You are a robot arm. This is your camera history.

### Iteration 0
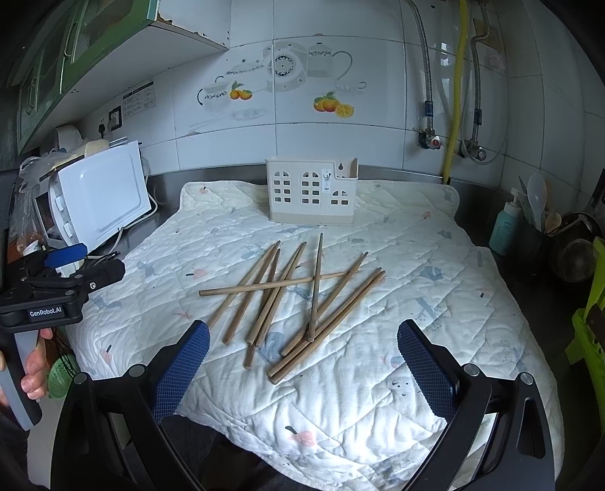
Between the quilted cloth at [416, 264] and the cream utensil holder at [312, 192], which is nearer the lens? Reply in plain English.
Checking the cream utensil holder at [312, 192] against the quilted cloth at [416, 264], the one with less depth is the quilted cloth.
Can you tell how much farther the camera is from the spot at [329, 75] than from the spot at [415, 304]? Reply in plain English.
The distance from the camera to the spot at [329, 75] minus the distance to the spot at [415, 304] comes out to 149 mm.
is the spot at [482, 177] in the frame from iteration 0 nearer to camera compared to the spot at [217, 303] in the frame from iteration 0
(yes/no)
No.

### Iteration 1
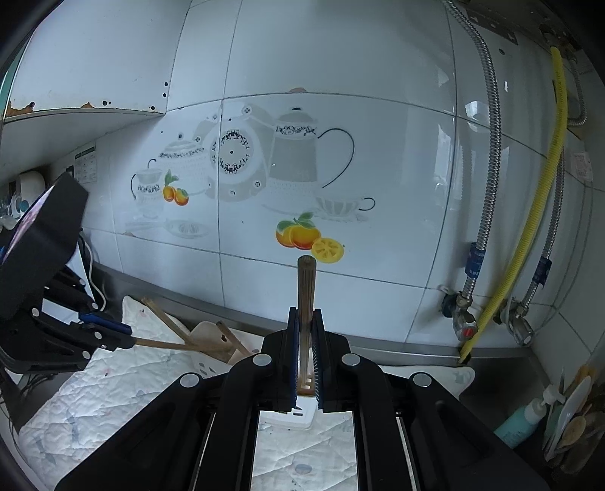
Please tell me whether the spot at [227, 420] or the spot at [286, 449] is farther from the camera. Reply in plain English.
Between the spot at [227, 420] and the spot at [286, 449], the object deeper in the scene is the spot at [286, 449].
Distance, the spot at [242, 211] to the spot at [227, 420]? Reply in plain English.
Going straight from the spot at [242, 211] to the spot at [227, 420] covers 316 mm.

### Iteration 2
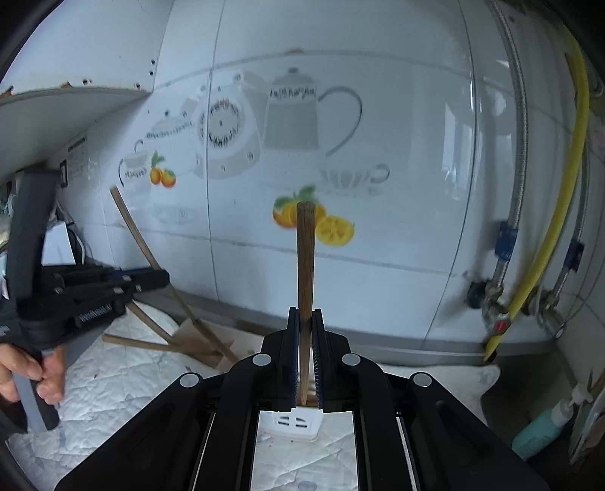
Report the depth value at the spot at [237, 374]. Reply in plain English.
The spot at [237, 374] appears at a camera distance of 68 mm.
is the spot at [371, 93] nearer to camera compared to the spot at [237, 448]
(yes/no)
No.
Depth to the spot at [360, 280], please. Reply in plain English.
In camera coordinates, the spot at [360, 280] has a depth of 286 mm.

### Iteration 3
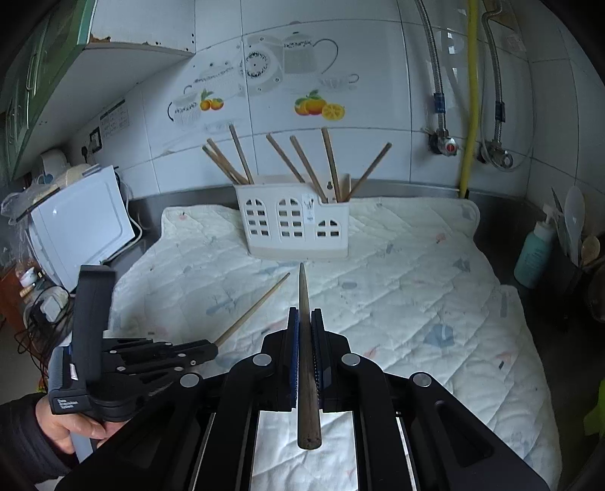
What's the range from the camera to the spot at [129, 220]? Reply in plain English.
The spot at [129, 220] lies at roughly 564 mm from the camera.
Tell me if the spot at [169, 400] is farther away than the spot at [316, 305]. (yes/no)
No.
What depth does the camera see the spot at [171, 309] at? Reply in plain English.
From where the picture was taken, the spot at [171, 309] is about 327 mm away.
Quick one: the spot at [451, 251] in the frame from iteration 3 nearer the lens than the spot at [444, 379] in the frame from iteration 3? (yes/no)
No.
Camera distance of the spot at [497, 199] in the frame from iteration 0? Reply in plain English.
Measured from the camera, the spot at [497, 199] in the frame from iteration 0 is 473 mm away.
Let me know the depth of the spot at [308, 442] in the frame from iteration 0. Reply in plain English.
Along the camera's viewing axis, the spot at [308, 442] in the frame from iteration 0 is 162 mm out.
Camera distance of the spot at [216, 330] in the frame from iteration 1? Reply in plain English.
The camera's distance to the spot at [216, 330] in the frame from iteration 1 comes out to 325 mm.
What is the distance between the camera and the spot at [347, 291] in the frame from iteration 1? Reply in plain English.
The distance between the lens and the spot at [347, 291] in the frame from iteration 1 is 343 mm.
